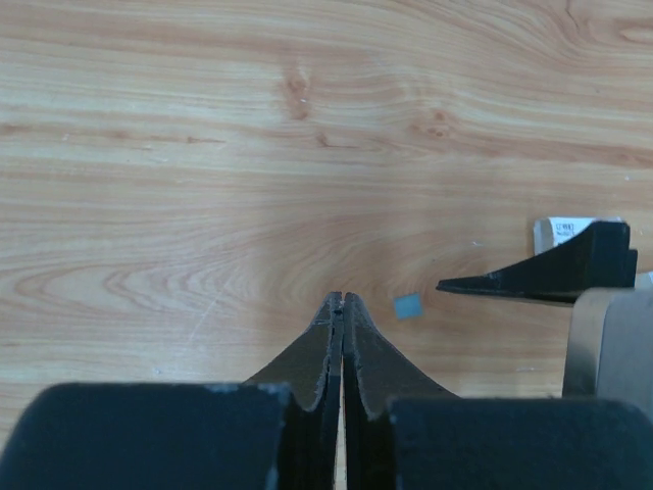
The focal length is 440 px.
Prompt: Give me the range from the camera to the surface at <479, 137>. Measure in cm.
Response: 28.5 centimeters

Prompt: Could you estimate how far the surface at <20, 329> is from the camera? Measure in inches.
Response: 9.3 inches

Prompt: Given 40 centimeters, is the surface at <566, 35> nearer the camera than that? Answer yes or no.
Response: yes

